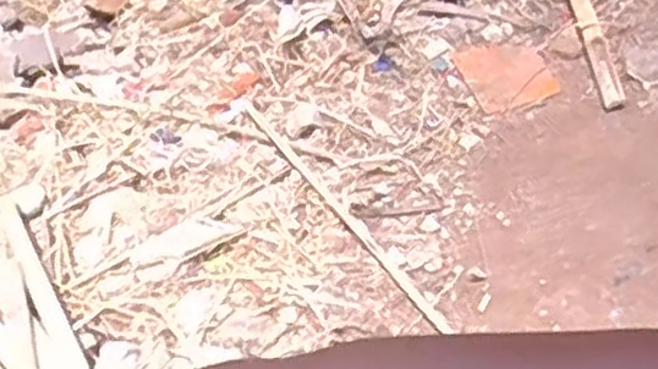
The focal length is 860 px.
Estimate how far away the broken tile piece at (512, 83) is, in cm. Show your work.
Edge pixels: (463, 81), (558, 81)
True size ≈ 14.6 cm
Apparent size = 558 - 463 = 95 px
Distance from the camera = focal length × true size / apparent size = 860 × 14.6 / 95 = 132.2 cm
